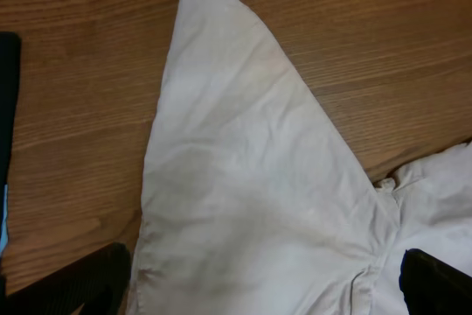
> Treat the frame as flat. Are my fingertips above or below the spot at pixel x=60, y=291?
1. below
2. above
2. above
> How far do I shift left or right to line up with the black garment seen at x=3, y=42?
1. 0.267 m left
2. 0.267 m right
1. 0.267 m left
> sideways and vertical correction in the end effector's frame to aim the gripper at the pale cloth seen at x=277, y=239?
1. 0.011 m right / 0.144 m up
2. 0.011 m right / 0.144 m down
2. 0.011 m right / 0.144 m down
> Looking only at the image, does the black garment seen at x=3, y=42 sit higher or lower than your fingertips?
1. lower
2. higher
2. higher
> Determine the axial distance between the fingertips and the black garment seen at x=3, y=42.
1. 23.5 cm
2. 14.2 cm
1. 23.5 cm
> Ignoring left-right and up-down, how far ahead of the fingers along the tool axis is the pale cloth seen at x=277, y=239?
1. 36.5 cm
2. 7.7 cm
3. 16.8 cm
3. 16.8 cm
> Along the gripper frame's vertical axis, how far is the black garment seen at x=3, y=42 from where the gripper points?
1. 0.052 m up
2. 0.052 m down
1. 0.052 m up
